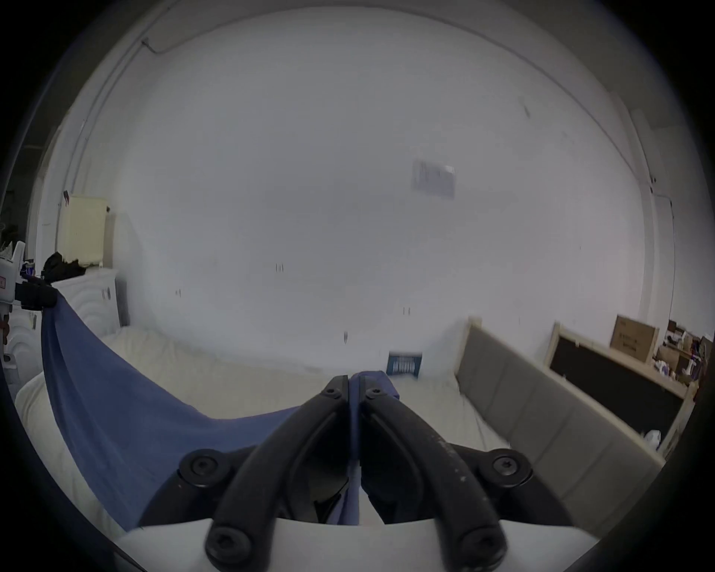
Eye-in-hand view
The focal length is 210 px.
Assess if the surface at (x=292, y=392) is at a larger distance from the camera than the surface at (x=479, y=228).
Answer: no
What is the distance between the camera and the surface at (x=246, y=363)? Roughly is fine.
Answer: 0.90 m
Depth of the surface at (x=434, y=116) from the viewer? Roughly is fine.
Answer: 0.83 m
